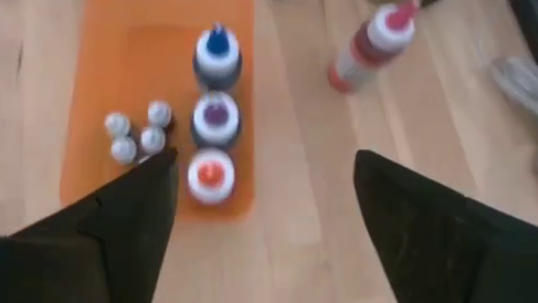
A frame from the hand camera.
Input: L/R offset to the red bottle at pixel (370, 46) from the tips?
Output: Right by 3.4 inches.
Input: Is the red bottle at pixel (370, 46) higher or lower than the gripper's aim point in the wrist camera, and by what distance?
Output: Up by 0.5 inches.
